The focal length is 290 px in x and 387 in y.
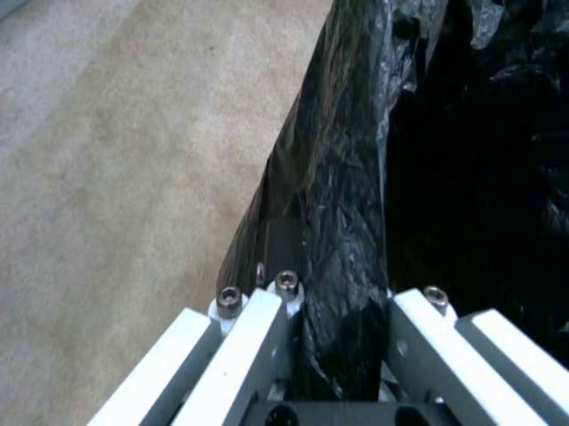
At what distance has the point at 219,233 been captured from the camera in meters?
0.519

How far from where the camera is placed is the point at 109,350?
1.246 feet

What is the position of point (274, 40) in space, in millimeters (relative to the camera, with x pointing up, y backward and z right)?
(368, -829, -29)

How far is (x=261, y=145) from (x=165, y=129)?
0.204 m

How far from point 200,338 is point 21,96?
565mm

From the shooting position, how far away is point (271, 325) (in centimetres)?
7.6

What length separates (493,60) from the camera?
16.8 centimetres

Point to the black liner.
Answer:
(344, 249)

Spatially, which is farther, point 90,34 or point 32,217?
point 90,34

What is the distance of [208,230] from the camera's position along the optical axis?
51.0cm

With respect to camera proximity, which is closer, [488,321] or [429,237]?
[488,321]

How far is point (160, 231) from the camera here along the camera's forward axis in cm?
46.9

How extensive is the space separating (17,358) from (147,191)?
22.9cm

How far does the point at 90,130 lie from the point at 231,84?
30.7cm

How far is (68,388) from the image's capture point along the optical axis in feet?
1.140

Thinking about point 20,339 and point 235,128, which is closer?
point 20,339

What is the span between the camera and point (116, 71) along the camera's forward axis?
54.6cm

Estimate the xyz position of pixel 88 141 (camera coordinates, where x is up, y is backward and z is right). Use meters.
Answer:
(0.087, -0.471, -0.321)
